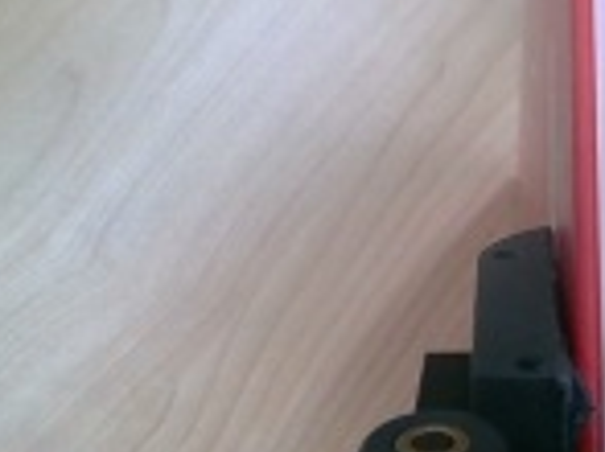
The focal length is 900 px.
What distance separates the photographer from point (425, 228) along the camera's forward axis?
1.096 feet

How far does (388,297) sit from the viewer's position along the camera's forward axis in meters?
0.327

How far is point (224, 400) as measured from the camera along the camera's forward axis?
1.028 feet

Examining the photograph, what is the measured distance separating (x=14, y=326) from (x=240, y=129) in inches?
3.90

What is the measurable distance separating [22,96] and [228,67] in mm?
68

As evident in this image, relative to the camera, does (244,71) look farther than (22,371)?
Yes

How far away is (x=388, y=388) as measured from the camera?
1.047ft

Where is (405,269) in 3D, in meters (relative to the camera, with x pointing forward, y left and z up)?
(0.330, -0.038, -0.016)

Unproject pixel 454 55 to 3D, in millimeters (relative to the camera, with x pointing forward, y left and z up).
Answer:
(352, -60, 67)

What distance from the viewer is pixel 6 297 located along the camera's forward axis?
316mm

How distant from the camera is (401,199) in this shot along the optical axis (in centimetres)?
33.6

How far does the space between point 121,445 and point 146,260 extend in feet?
0.203

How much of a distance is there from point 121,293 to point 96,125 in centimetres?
5.9

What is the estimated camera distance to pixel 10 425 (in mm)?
307

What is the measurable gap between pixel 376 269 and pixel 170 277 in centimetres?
7.0

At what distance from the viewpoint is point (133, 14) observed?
1.123ft

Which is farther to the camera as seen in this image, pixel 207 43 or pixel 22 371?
pixel 207 43

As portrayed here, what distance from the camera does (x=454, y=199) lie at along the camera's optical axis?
0.338 metres

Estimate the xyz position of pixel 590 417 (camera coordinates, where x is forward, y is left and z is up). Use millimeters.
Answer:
(77, -26, -17)

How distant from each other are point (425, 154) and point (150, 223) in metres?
0.101
